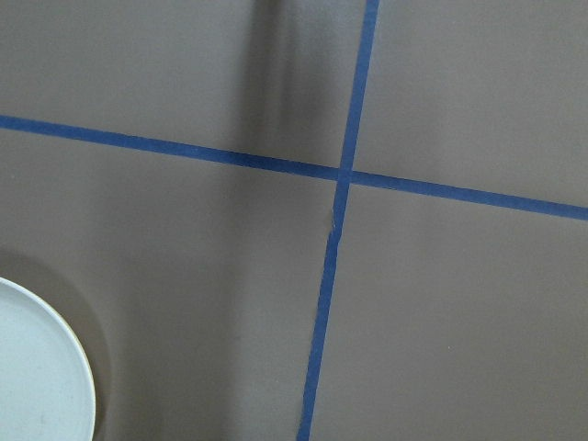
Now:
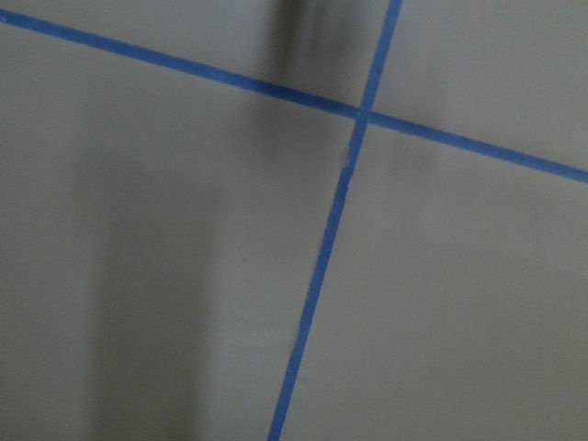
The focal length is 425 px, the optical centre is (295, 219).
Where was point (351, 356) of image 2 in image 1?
[360, 429]
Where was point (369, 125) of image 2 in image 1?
[352, 185]
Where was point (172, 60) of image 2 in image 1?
[143, 142]
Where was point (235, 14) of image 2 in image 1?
[203, 89]
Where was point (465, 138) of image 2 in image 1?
[453, 187]
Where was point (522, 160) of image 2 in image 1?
[516, 203]
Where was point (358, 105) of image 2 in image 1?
[338, 165]
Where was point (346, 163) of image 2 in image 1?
[332, 227]
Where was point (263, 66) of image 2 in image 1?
[236, 138]
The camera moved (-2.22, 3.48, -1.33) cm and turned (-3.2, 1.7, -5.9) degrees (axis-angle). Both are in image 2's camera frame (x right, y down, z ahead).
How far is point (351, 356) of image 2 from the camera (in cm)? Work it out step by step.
Match in image 1: (360, 429)
Lens distortion: small
Corrected for the turn = (360, 429) rotated by (3.2, -1.7, 5.9) degrees = (326, 404)
Parallax in y = 404 - 356 = 48 px
Pixels from centre = 404 - 219 = 185 px
Depth = (focal length × move down - pixels from centre × move ahead) / parallax = (425 × 3.48 - 185 × (-1.33)) / 48 = (1479 - (-246.05)) / 48 = 1725.05 / 48 = 35.9 cm
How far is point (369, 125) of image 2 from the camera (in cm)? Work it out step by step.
Match in image 1: (352, 185)
Lens distortion: small
Corrected for the turn = (352, 185) rotated by (3.2, -1.7, 5.9) degrees = (344, 167)
Parallax in y = 167 - 125 = 42 px
Pixels from centre = 167 - 219 = -52 px
Depth = (focal length × move down - pixels from centre × move ahead) / parallax = (425 × 3.48 - (-52) × (-1.33)) / 42 = (1479 - 69.16) / 42 = 1409.84 / 42 = 33.6 cm
